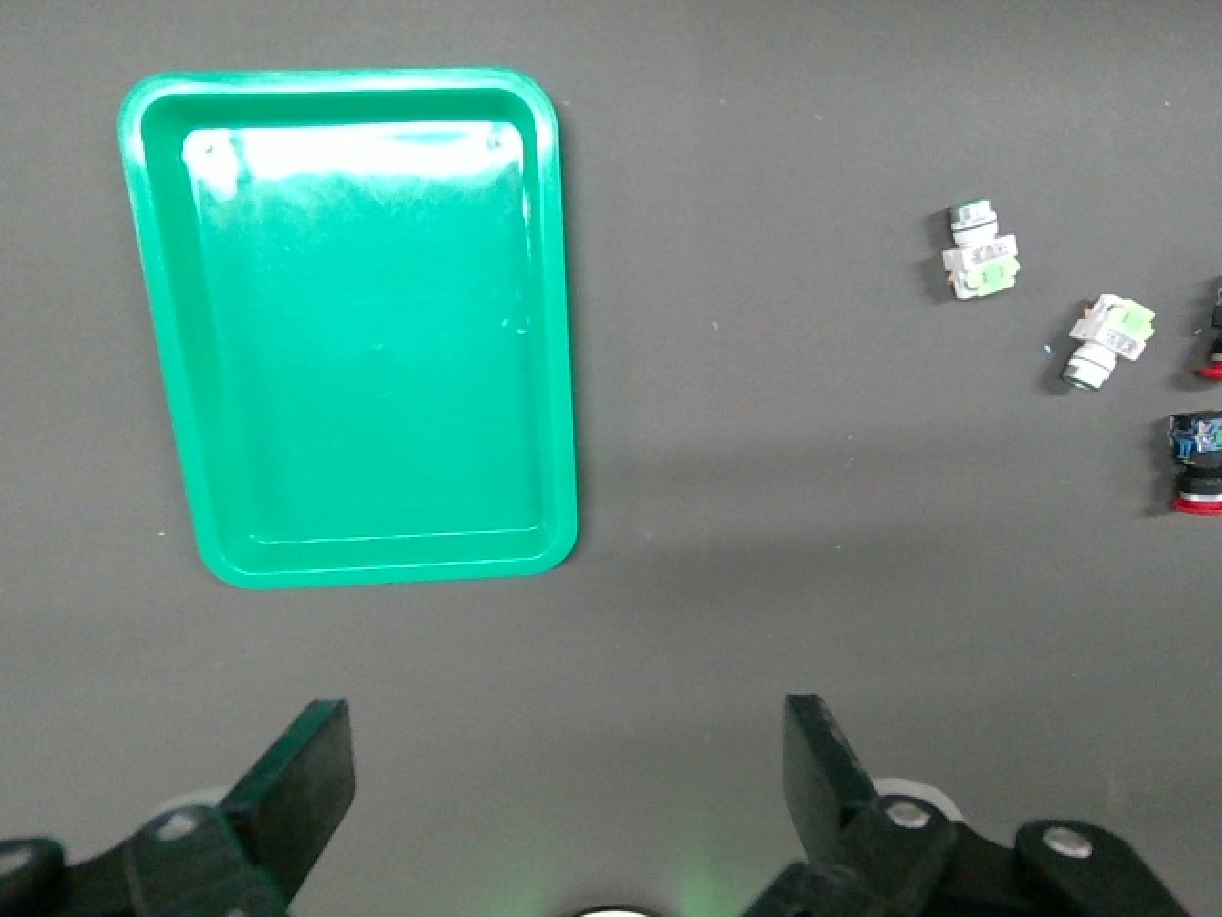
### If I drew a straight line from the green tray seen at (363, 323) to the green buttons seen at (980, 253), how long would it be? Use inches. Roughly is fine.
17 inches

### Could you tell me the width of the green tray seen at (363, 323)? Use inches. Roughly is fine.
11 inches

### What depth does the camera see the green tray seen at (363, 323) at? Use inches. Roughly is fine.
20 inches

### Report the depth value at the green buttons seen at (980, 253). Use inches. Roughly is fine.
20 inches

